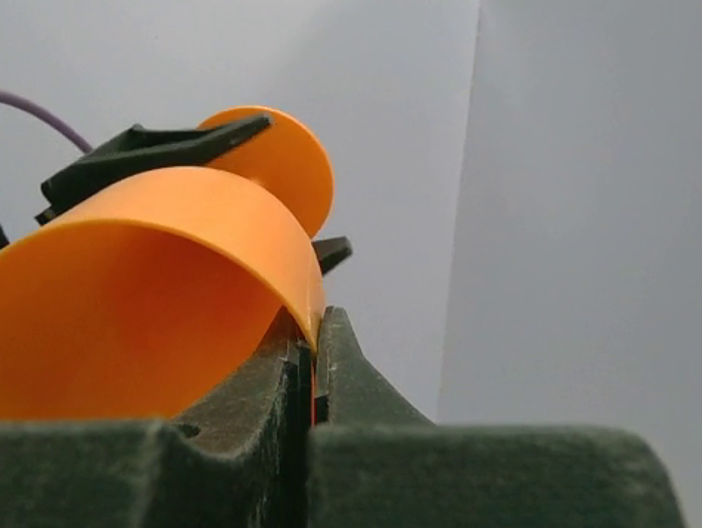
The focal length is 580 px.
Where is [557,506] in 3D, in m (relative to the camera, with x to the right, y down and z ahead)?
(0.011, 0.012, 0.030)

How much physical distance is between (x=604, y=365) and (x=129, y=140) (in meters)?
0.62

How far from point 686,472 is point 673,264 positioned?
21.9 centimetres

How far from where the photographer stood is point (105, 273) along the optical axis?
0.547ft

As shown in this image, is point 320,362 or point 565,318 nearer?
point 320,362

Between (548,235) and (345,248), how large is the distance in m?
0.59

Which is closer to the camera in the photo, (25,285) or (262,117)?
(25,285)

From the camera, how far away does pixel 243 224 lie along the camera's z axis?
130 mm

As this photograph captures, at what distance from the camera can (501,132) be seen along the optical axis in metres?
0.84

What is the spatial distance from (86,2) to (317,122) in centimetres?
30.7

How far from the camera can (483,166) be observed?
868 mm

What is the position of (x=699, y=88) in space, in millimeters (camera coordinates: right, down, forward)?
(359, -181, 593)

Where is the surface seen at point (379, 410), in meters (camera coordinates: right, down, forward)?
(0.004, 0.020, 0.082)

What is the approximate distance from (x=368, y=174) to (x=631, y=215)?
0.35 meters

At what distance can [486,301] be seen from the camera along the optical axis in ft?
2.84

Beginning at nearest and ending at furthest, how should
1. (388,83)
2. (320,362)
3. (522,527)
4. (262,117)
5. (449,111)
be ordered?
(522,527) → (320,362) → (262,117) → (388,83) → (449,111)

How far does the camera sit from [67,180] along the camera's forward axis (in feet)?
0.68

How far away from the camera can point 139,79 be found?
25.78 inches

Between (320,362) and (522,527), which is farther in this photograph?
(320,362)

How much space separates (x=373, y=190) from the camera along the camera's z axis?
2.746ft

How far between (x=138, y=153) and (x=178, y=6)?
0.54 meters

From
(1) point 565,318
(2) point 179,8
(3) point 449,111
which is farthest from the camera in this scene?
(3) point 449,111

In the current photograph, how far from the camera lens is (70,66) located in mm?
617
